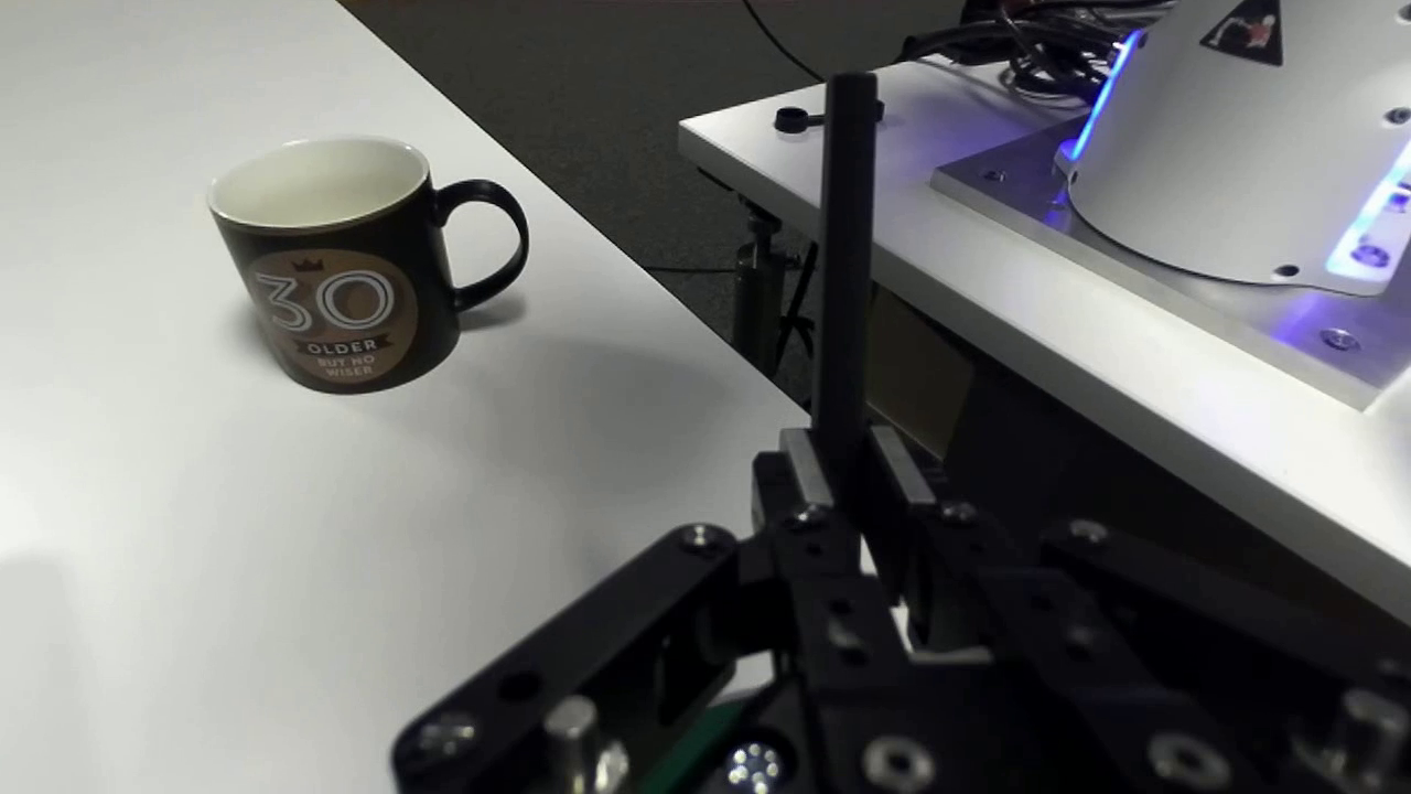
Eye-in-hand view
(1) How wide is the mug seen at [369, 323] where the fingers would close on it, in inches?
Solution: 4.7 in
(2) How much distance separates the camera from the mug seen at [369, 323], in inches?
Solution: 13.1 in
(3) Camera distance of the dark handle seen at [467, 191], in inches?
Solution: 13.5 in
